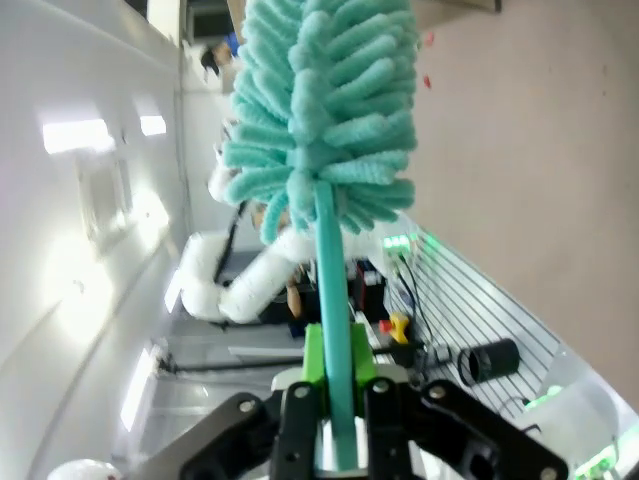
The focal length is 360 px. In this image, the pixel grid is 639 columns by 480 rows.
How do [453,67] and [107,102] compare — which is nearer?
[453,67]

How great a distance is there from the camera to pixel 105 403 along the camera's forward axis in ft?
7.527

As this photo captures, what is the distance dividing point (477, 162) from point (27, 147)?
2413 millimetres

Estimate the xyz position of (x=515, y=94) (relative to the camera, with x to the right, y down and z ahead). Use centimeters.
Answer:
(24.2, -18.1, 37.5)

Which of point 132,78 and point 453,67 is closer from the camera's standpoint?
point 453,67

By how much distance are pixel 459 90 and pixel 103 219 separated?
3137mm

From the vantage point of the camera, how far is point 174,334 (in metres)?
3.843

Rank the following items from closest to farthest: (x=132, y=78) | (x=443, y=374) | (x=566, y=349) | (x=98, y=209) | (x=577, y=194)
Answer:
(x=577, y=194) < (x=566, y=349) < (x=443, y=374) < (x=98, y=209) < (x=132, y=78)

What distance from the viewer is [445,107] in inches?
21.60

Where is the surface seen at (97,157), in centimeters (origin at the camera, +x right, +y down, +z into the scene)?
(-194.2, -73.2, 268.1)

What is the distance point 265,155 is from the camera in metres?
0.141

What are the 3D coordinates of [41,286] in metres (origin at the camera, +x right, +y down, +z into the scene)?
(-1.766, 0.285, 1.790)

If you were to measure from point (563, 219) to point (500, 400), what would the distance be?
1.568 feet

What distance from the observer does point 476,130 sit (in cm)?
47.2

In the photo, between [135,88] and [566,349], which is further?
[135,88]

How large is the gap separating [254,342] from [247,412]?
4087 millimetres

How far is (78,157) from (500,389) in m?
2.990

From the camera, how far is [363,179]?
0.425ft

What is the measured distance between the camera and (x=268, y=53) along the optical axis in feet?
0.444

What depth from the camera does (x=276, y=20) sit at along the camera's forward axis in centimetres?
13.6

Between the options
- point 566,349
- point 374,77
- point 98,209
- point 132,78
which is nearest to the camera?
point 374,77

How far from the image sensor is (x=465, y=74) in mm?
475

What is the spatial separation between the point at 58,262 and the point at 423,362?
2.368 m
